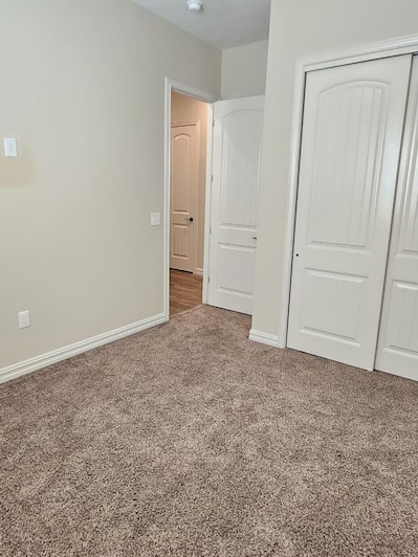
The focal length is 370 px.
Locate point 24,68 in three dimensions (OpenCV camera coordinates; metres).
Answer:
(-1.22, -1.39, 2.36)

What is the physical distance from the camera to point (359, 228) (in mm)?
2722

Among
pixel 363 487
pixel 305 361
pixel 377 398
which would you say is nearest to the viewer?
pixel 363 487

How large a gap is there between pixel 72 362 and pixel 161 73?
2.62 m

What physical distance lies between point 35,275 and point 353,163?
2459mm

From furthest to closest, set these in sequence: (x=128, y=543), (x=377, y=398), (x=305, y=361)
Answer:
(x=305, y=361), (x=377, y=398), (x=128, y=543)

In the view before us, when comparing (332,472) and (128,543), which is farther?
(332,472)

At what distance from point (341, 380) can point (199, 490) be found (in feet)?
4.70

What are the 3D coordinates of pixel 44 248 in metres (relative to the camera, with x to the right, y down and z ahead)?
(-1.21, -0.22, 2.68)

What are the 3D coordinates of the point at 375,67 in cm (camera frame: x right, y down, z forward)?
(114, -145, 248)

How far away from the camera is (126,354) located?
3052 millimetres

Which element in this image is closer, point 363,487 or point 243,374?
point 363,487

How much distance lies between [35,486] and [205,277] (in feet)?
9.44

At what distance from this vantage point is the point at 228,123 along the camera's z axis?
3779mm

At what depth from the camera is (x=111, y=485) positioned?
174 cm

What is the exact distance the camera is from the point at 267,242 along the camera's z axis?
316 cm

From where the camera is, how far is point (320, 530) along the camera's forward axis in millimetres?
1557

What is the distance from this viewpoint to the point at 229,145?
12.5ft

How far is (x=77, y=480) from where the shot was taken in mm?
1764

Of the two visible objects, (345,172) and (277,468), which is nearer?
(277,468)

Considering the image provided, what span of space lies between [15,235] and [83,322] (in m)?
0.92

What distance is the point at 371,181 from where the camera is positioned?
103 inches

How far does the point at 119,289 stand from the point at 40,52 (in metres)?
1.88
